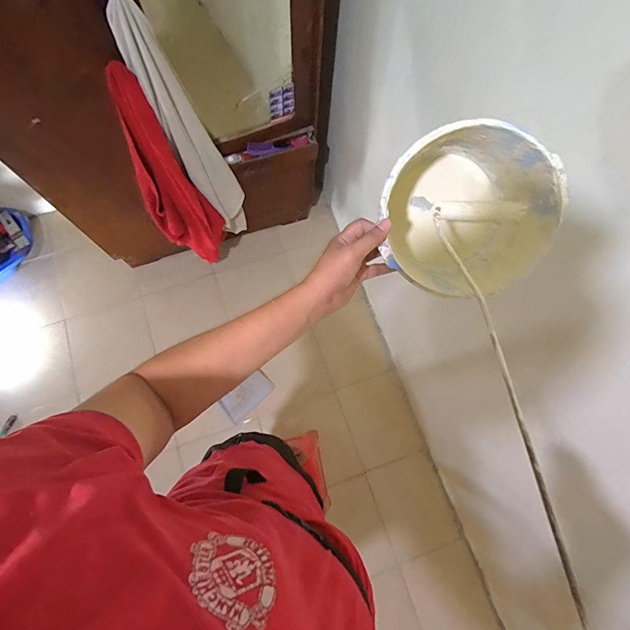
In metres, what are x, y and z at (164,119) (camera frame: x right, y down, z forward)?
(-0.441, -0.575, 1.087)

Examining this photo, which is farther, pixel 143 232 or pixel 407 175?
pixel 143 232

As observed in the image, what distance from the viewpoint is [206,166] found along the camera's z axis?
1.283 metres

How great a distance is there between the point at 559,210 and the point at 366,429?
150.8 cm

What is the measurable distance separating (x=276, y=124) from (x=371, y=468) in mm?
1528

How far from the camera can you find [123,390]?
387mm

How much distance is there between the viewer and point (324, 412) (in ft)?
6.074

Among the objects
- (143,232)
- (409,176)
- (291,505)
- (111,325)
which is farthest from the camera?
(111,325)

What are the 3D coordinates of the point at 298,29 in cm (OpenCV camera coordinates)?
(-5.1, -85.0, 110.9)

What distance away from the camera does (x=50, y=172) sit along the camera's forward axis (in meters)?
1.268

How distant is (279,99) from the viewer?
1291 mm

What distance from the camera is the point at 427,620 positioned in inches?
67.97

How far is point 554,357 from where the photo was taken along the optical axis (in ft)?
2.428

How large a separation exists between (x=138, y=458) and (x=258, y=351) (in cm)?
19.2

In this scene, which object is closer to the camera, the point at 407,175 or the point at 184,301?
the point at 407,175

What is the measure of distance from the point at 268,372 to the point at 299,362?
16.3 cm

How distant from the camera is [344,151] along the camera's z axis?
5.508ft

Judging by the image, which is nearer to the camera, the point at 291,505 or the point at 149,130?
the point at 291,505

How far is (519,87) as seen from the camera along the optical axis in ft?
2.268

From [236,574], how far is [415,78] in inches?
43.31

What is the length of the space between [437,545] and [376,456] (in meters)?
0.455

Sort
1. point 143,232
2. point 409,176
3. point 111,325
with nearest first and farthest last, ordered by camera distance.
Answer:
point 409,176, point 143,232, point 111,325

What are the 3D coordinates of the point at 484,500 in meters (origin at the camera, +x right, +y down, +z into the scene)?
(0.678, 0.745, 1.535)
